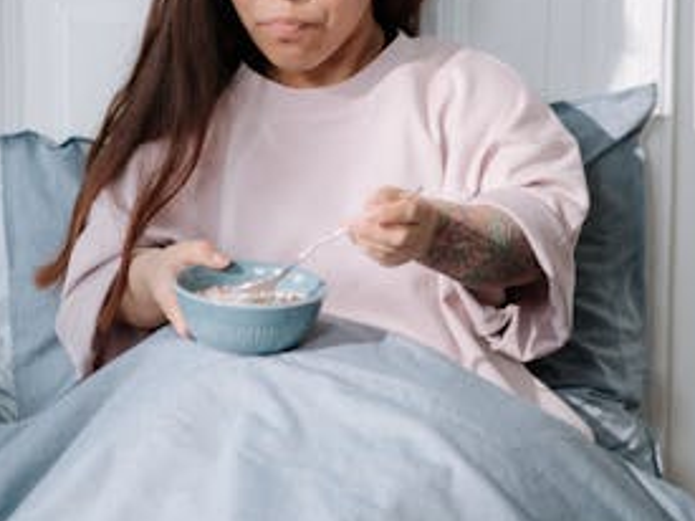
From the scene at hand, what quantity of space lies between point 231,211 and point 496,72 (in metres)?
0.32

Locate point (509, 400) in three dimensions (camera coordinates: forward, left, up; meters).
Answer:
(1.50, -0.14, -0.12)

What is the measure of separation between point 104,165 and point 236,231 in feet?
0.52

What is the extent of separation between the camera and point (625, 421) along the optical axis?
1.86 m

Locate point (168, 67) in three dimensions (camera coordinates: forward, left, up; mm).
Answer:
(1844, 195, 210)

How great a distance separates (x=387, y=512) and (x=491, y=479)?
99 mm

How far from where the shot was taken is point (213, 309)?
1.55m

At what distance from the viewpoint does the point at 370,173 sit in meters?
1.82

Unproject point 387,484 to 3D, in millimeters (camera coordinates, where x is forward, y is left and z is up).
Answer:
(1336, -31, -173)

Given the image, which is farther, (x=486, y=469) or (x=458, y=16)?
(x=458, y=16)

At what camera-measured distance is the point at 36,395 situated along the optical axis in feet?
6.20

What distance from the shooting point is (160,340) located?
1625mm

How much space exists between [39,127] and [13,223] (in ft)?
0.52

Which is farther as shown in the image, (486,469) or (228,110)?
(228,110)

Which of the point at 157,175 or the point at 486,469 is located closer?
the point at 486,469

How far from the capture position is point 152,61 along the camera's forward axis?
1852 millimetres

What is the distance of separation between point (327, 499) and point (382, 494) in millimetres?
45

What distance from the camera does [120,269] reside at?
1755 mm

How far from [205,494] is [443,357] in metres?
0.30

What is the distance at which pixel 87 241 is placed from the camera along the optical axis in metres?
1.79

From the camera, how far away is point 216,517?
1.30 m

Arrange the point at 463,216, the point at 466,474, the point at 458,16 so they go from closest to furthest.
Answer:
the point at 466,474 < the point at 463,216 < the point at 458,16

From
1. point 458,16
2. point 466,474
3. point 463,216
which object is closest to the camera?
point 466,474
